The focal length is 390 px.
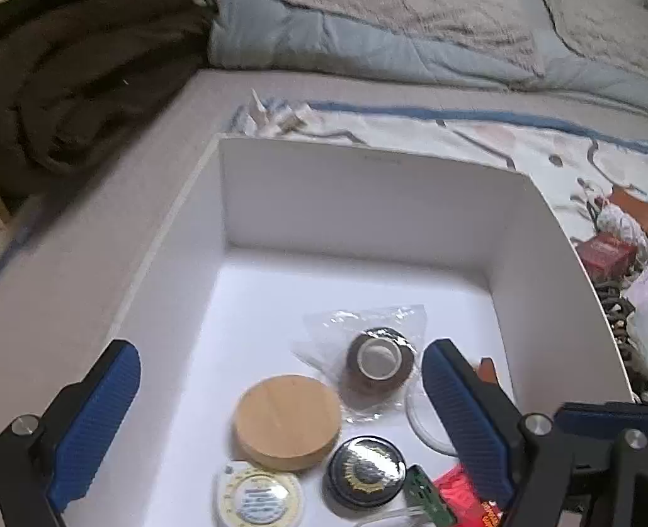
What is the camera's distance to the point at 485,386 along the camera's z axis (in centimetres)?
9.1

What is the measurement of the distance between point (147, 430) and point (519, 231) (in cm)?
31.9

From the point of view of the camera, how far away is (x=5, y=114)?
0.26 metres

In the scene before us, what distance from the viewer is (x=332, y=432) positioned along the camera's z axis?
0.761 feet

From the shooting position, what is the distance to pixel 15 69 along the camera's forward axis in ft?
0.86

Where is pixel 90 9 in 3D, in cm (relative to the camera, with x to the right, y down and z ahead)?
(-28.8, -32.2, 34.6)

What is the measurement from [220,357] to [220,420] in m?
0.05

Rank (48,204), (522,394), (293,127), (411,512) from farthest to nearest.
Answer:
(293,127) → (48,204) → (522,394) → (411,512)

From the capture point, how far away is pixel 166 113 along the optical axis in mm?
593

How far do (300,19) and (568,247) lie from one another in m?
0.69

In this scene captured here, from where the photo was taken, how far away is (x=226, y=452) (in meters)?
0.23

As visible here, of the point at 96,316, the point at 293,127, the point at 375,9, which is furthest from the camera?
the point at 375,9

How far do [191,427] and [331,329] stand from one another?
0.14m

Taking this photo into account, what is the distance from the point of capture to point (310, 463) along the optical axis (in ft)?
0.73

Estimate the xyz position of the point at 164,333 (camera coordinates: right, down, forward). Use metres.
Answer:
(-0.095, 0.043, 0.217)

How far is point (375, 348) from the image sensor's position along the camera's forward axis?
264mm

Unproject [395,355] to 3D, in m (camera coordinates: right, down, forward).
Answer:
(0.050, 0.064, 0.263)

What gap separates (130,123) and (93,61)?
10.7cm

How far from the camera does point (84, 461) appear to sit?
69 mm

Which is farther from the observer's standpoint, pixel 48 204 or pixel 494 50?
pixel 494 50

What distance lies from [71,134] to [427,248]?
0.38 meters

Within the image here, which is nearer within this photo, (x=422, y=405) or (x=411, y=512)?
(x=411, y=512)

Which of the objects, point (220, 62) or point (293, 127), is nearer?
point (293, 127)
